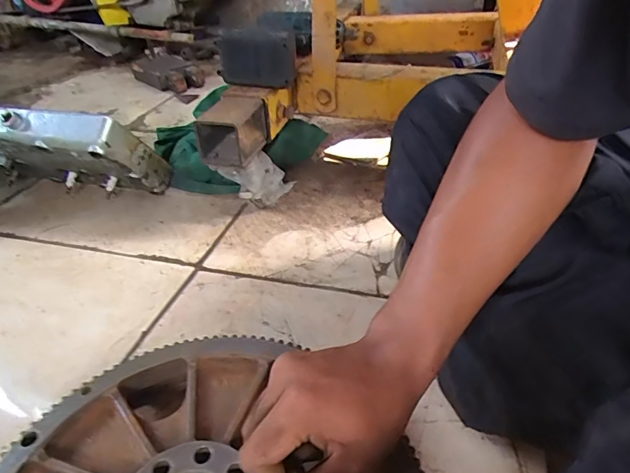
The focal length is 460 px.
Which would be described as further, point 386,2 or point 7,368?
point 386,2

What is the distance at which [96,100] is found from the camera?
3.774 feet

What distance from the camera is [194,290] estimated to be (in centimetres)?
55.9

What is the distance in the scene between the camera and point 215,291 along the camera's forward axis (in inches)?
21.79

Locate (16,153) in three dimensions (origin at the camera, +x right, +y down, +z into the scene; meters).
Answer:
(-0.433, -0.120, 0.660)

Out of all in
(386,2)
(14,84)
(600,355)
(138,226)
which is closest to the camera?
(600,355)

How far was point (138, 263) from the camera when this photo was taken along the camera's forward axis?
0.60 m

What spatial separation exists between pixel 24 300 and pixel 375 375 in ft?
1.52

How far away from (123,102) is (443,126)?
0.94m

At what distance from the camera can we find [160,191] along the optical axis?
74.3 cm

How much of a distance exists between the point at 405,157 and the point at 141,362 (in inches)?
12.04

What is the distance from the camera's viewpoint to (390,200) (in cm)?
46.0

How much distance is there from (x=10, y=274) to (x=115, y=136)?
224mm

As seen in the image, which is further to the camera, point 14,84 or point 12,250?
point 14,84

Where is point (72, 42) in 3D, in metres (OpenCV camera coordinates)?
(-0.731, -0.585, 1.374)

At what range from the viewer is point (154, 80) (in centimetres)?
117.3

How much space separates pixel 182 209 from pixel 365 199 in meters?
0.29

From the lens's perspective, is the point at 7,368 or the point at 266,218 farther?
the point at 266,218

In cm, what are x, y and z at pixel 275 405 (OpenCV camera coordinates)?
(-2.4, 10.4, 27.9)

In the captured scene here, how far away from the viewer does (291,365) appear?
0.957ft

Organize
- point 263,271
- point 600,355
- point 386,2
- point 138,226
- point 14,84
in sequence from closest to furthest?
point 600,355
point 263,271
point 138,226
point 14,84
point 386,2

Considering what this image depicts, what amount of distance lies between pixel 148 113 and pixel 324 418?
3.152 feet

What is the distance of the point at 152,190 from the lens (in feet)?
2.40
